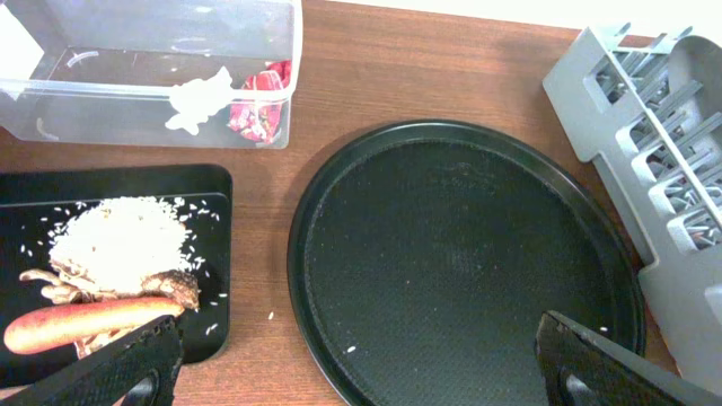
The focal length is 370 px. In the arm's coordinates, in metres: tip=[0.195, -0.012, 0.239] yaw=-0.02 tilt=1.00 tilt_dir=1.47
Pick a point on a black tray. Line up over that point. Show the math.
Black tray: pixel (452, 240)
Spot straight below the gripper: (323, 395)
Offset right in the image ~ 0.132 m
Offset up in the image ~ 0.153 m
Image right, in the arm's axes = (cos(yaw), sin(yaw)) = (cos(-0.02), sin(-0.02)) = (1.000, -0.020)
Image up, in the arm's axes = (-sin(yaw), cos(yaw)) = (0.020, 1.000)
Move = offset right * image right + offset up * image up = 0.132 * (1.000, -0.020) + 0.153 * (0.020, 1.000) = (0.135, 0.150) m
Target = tip + move = (0.195, -0.012) + (0.135, 0.150) = (0.330, 0.138) m
Length of the move = sqrt(0.135**2 + 0.150**2) = 0.202 m
Lined up before the move (within 0.02 m)? 0.202 >= 0.02, so no
